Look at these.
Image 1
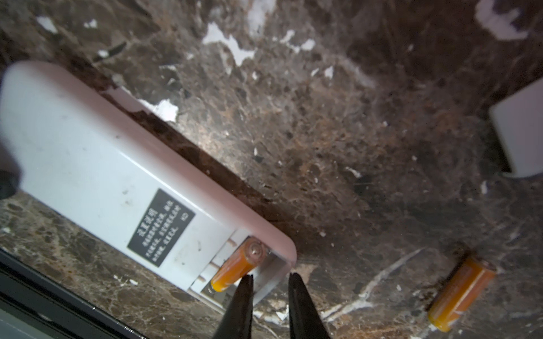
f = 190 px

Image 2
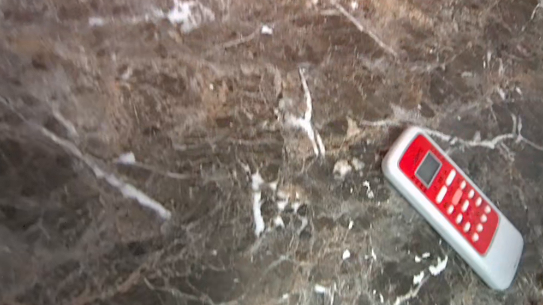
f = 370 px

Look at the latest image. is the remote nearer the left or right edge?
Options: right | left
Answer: right
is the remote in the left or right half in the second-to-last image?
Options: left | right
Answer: left
